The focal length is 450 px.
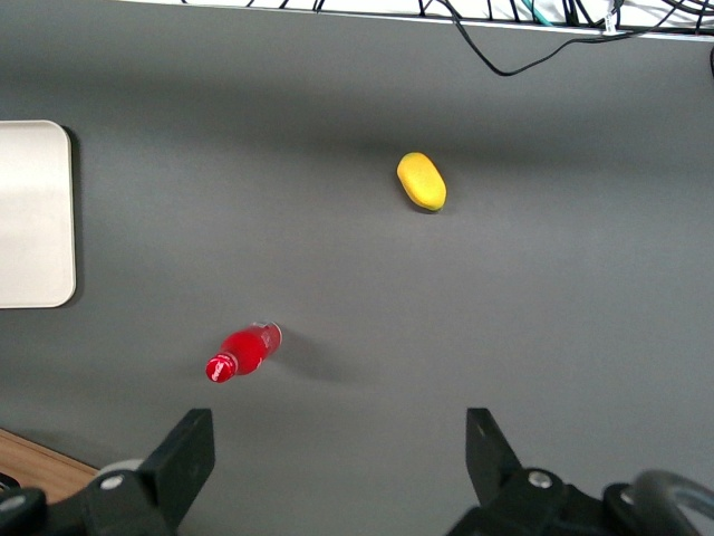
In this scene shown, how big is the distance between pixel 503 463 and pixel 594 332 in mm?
602

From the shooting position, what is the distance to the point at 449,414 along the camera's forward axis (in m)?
0.650

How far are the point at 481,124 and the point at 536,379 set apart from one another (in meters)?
0.373

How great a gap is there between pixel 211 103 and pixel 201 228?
0.577ft

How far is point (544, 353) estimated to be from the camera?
2.099ft

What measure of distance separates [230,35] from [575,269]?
58.3cm

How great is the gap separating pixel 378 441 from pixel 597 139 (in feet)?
1.743

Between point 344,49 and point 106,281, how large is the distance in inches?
18.71

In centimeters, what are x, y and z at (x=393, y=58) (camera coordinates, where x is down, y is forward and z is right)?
(-28.6, 61.6, 4.1)

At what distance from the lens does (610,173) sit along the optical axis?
62.2 centimetres

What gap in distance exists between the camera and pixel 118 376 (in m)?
0.657

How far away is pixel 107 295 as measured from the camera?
0.649 m

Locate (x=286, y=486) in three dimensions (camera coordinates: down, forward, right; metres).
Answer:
(0.332, 0.666, -0.116)

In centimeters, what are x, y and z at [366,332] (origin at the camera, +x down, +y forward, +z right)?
(9.7, 63.9, 0.4)

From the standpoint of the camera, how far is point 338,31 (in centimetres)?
61.5

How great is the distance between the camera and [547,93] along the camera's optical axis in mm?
616

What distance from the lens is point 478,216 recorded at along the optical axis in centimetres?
62.5

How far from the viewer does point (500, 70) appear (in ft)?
2.017
